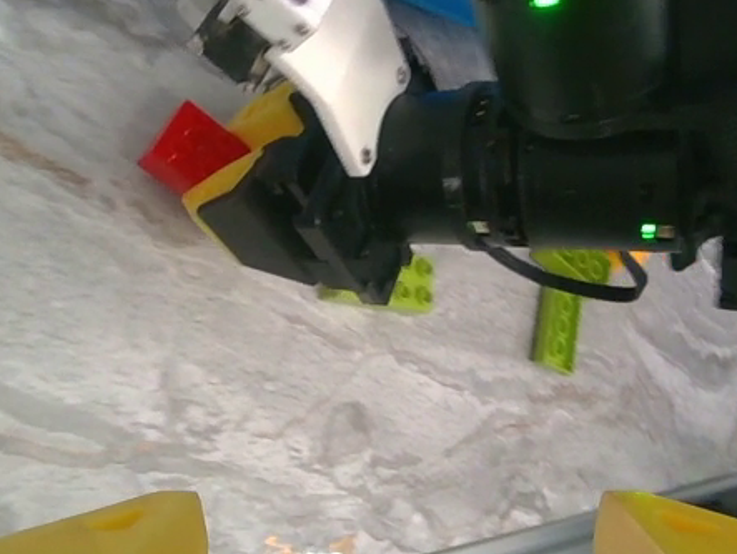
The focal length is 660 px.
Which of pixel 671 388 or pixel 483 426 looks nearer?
pixel 483 426

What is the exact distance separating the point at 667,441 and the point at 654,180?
41.8 cm

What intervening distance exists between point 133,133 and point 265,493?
181mm

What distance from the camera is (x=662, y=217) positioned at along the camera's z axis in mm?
188

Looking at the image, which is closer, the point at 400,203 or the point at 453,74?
the point at 400,203

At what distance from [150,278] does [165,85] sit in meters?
0.10

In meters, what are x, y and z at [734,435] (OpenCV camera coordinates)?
(0.346, 0.150, 0.601)

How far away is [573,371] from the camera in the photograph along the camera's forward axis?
0.45 metres

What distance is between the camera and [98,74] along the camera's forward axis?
0.983 feet

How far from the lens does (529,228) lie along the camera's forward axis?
0.21 m

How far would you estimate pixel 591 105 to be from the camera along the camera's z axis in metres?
0.17

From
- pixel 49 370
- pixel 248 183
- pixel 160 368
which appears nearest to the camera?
pixel 248 183

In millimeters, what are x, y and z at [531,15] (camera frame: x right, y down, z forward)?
(37, -60, 148)

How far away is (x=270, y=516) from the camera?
12.49 inches

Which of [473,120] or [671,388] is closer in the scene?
[473,120]

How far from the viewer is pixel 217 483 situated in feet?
1.00

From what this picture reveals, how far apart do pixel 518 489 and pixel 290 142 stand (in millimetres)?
291

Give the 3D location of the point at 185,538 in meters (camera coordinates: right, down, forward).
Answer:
(-0.024, 0.035, 0.087)

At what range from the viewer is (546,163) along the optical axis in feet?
0.65

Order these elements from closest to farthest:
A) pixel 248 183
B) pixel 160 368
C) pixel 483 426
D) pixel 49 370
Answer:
pixel 248 183 → pixel 49 370 → pixel 160 368 → pixel 483 426

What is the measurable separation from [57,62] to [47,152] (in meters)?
0.04

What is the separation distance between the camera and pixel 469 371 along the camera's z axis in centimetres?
40.9

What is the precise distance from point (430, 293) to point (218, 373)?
5.00 inches
